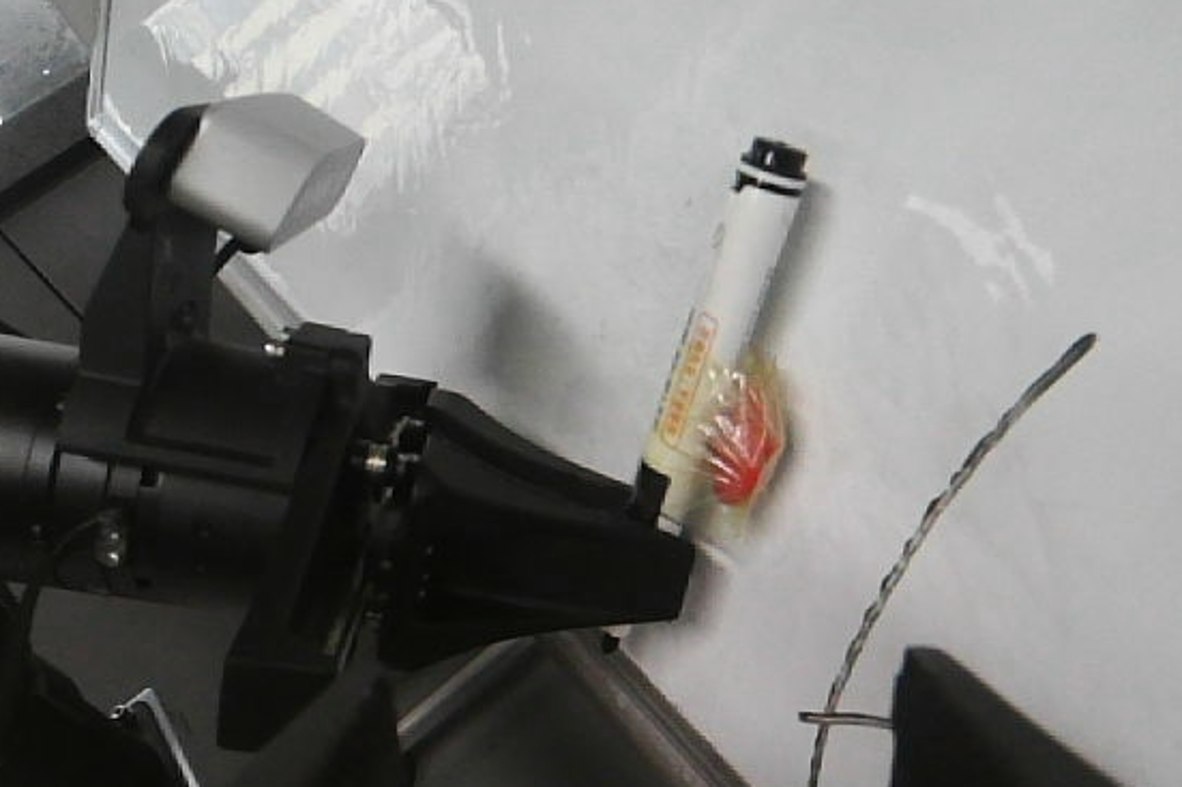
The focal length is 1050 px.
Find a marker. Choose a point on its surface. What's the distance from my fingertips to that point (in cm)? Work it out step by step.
Where the fingertips would meet: pixel (651, 734), depth ≈ 11.7 cm
Marker: pixel (769, 187), depth ≈ 24.5 cm
Forward = object depth − fingertip depth = 24.5 − 11.7 = 12.8 cm
Right of the fingertips ≈ 2.8 cm
Down from the fingertips ≈ -9.3 cm
Distance = √(forward² + right² + down²) = √(12.8² + 2.8² + (-9.3)²) = 16.1 cm
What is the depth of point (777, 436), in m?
0.258
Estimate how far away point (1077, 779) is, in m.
0.085
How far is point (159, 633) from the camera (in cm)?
52.7
